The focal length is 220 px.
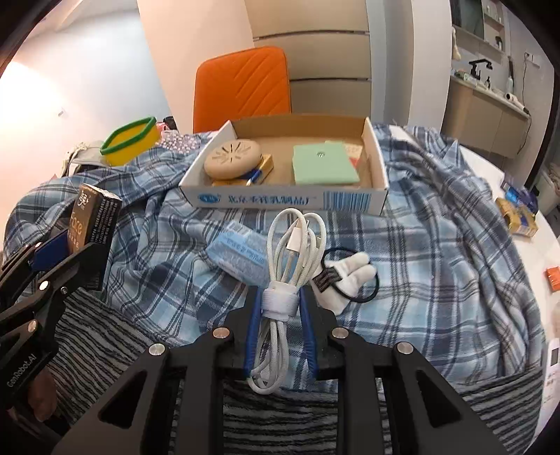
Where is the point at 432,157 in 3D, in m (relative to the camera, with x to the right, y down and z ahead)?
(0.215, -0.111, 0.232)

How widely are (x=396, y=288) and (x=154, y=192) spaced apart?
1.060 feet

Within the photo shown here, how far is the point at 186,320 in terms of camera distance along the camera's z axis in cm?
17.1

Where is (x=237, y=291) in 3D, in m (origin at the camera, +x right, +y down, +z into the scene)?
(-0.038, 0.050, 0.189)

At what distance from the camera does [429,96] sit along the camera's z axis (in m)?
0.75

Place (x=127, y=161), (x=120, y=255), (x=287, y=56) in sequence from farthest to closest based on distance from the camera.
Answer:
(x=287, y=56) → (x=127, y=161) → (x=120, y=255)

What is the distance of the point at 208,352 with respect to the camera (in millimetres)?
64

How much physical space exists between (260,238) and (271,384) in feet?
0.40

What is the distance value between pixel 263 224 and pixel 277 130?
0.20m

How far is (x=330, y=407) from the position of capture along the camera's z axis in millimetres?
103

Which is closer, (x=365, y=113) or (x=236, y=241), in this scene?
(x=236, y=241)

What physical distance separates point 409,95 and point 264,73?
0.86m

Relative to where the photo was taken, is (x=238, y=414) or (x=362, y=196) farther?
(x=362, y=196)

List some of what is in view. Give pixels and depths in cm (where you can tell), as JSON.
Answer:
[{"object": "coiled white cable", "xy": [292, 252]}, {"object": "strap", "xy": [280, 301], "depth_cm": 10.7}, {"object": "round beige disc", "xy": [233, 159], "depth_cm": 25.5}, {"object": "rumpled blue plaid shirt", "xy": [437, 245], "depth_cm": 18.1}, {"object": "open cardboard box", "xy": [291, 202], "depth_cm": 22.7}, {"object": "light-blue packet", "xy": [238, 257], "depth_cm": 17.9}]

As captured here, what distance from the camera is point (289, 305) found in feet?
0.35

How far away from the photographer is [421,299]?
0.15 meters

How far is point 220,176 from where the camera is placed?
25.5cm

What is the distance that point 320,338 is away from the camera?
0.07 m
